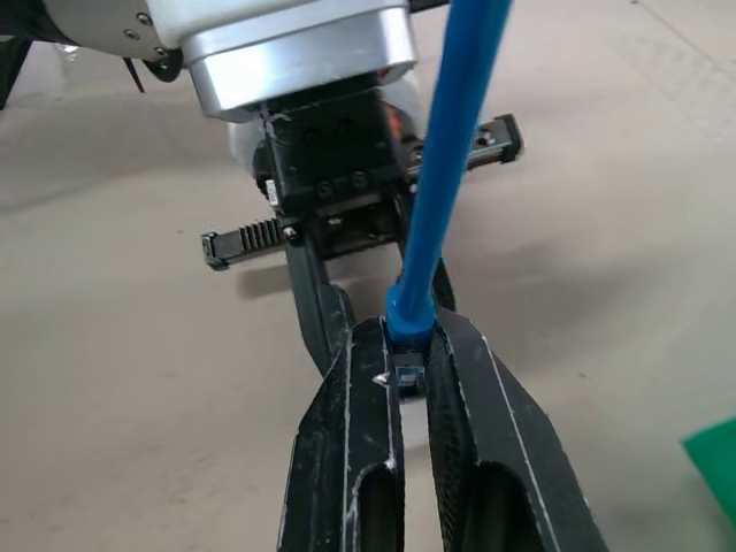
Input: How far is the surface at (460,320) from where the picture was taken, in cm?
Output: Approximately 8.7 centimetres.
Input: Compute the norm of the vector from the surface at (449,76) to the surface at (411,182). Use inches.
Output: That's roughly 3.3 inches.
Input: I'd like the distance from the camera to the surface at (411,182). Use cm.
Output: It's about 13.5 centimetres away.
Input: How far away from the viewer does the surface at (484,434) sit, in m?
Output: I'd estimate 0.060 metres.
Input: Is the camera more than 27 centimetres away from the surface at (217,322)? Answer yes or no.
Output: no
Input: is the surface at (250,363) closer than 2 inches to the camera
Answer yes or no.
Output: no
